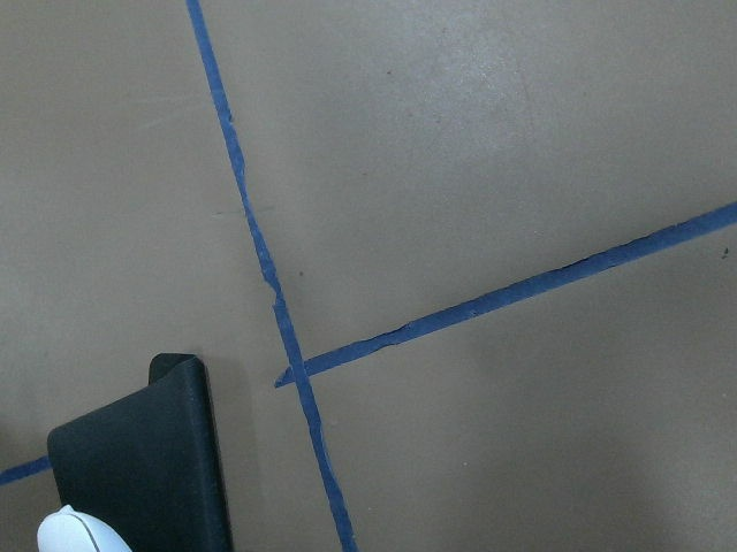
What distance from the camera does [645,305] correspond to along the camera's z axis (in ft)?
0.917

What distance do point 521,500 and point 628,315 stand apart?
0.115 m

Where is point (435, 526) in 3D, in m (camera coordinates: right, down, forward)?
(0.037, 0.142, 0.300)

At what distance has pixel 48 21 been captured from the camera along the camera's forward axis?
1.411 ft

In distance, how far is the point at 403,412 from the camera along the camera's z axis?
312 mm

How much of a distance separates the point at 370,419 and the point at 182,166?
218 millimetres

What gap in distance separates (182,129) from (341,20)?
0.135 metres

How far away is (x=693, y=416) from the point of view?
268 millimetres

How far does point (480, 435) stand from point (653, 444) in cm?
8.7

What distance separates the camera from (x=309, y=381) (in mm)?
332

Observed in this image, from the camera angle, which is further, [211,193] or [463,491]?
[211,193]

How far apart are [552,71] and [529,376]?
17.4 cm

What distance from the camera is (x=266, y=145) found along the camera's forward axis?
35.8 cm

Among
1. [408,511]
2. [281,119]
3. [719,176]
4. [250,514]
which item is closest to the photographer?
[719,176]

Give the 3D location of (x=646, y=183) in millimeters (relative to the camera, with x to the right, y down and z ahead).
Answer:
(148, -49, 285)

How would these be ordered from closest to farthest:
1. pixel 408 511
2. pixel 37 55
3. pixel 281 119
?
pixel 408 511
pixel 281 119
pixel 37 55

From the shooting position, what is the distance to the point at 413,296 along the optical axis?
31.7 cm

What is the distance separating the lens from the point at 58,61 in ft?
1.386

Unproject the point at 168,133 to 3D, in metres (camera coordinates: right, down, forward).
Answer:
(-0.145, -0.101, 0.382)

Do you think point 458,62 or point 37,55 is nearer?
point 458,62

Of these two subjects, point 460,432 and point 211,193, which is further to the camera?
point 211,193

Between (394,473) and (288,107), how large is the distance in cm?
24.2

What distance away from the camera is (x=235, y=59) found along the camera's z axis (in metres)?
0.372
